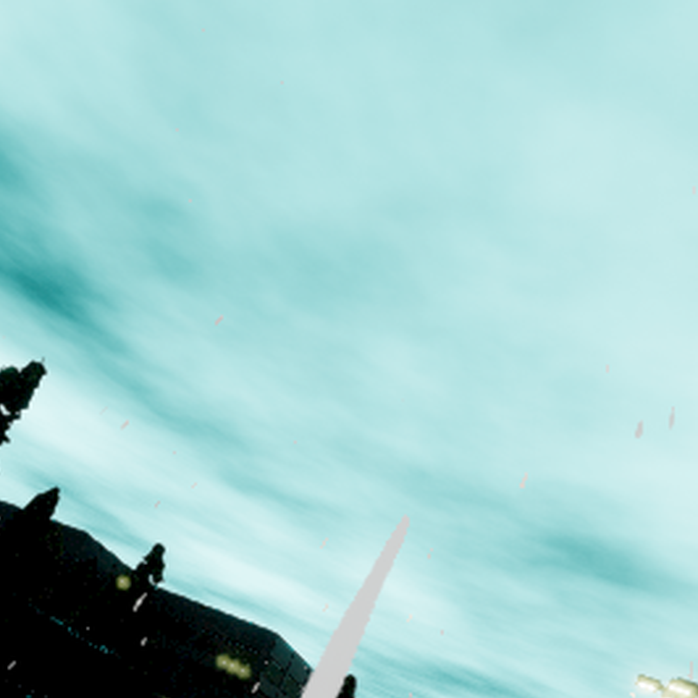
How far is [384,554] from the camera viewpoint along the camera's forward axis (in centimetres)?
83

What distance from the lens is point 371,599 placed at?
787 millimetres

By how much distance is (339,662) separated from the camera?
73 cm

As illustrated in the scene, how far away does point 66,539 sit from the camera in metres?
79.4

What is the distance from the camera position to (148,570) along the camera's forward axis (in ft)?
216

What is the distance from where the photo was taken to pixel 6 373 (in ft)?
153
